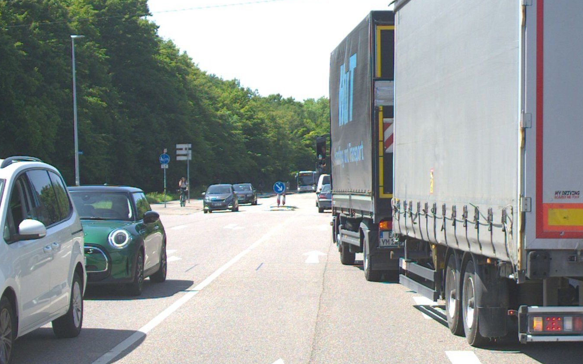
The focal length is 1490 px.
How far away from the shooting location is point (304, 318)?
1620cm

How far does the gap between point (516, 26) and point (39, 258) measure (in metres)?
4.29

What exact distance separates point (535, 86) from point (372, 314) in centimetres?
681

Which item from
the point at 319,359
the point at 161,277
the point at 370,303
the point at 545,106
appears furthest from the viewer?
the point at 161,277

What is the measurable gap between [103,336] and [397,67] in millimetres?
6661

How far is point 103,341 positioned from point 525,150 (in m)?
5.17

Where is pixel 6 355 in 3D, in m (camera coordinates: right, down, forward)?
(-2.15, 1.30, 11.25)

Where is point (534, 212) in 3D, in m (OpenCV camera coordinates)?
(1.70, 0.21, 10.41)

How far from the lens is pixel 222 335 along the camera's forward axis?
14589 millimetres

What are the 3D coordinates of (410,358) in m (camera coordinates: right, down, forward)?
(1.03, 1.52, 12.79)

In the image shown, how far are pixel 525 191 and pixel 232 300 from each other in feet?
27.8

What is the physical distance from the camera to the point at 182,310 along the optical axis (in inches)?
681

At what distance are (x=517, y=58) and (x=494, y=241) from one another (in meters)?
1.67

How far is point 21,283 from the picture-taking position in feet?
37.8

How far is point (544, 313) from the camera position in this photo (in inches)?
502

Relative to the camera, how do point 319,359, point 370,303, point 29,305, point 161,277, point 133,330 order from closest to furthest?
point 29,305 → point 319,359 → point 133,330 → point 370,303 → point 161,277

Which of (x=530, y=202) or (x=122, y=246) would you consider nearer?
(x=530, y=202)

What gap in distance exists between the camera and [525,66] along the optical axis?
10728 millimetres

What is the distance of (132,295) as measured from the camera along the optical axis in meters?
19.3

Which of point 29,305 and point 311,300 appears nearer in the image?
point 29,305

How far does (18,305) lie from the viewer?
11510mm

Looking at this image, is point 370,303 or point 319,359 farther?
point 370,303

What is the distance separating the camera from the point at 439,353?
13119mm
